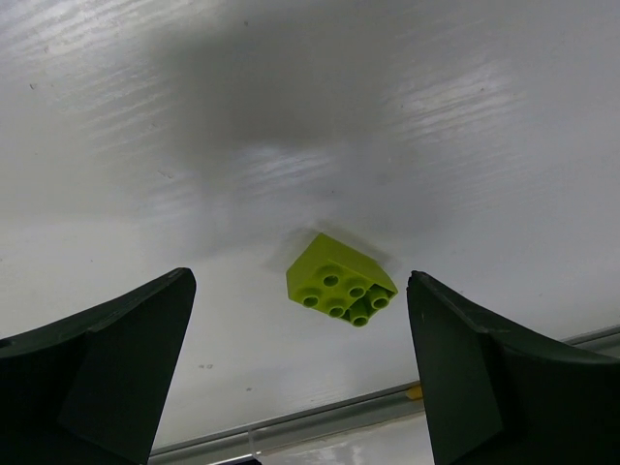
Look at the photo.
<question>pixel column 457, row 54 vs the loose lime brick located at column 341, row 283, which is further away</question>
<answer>The loose lime brick located at column 341, row 283</answer>
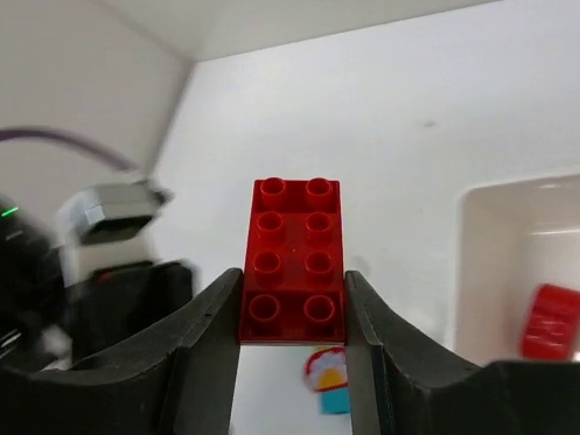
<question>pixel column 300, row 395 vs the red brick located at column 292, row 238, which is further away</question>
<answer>Pixel column 300, row 395</answer>
